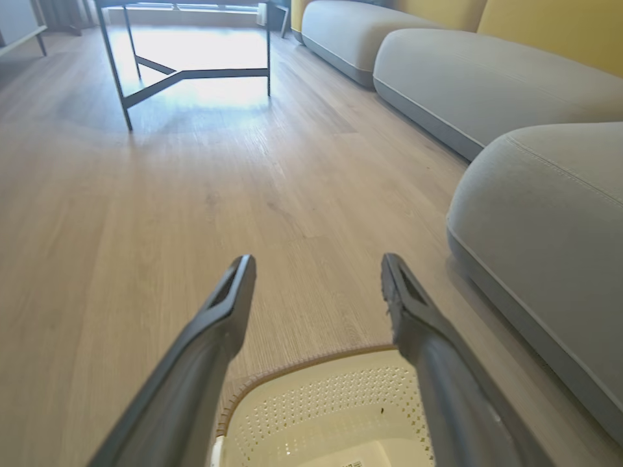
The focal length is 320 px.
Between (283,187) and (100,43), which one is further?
(100,43)

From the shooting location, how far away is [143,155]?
1.079m

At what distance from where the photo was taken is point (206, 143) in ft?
3.848

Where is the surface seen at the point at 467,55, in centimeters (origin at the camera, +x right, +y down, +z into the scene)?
(56.1, -64.5, 108.6)

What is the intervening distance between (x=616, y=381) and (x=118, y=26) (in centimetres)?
348.5

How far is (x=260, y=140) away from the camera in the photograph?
121.8 centimetres

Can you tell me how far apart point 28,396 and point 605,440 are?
0.934 m

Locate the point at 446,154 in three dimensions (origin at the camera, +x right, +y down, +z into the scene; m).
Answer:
(0.539, -0.317, 1.232)

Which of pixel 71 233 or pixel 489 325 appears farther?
pixel 71 233

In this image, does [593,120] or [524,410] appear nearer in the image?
[524,410]

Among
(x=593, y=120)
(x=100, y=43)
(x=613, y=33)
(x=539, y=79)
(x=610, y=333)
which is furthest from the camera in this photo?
(x=100, y=43)

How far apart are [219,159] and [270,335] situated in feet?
2.301

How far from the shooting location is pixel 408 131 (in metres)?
1.380

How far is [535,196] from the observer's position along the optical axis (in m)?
0.487

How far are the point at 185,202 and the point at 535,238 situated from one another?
832mm

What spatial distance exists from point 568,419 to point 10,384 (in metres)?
0.929

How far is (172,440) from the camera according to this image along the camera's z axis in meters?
0.056

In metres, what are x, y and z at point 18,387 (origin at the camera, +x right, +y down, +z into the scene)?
(-0.477, 0.251, 0.520)

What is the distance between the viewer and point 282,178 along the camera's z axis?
1028 millimetres

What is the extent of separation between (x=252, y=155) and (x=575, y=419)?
1.084m

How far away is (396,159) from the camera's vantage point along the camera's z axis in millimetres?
1173

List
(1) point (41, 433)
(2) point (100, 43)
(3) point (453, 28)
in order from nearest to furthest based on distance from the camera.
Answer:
(1) point (41, 433) < (3) point (453, 28) < (2) point (100, 43)

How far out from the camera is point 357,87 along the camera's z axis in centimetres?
179.2
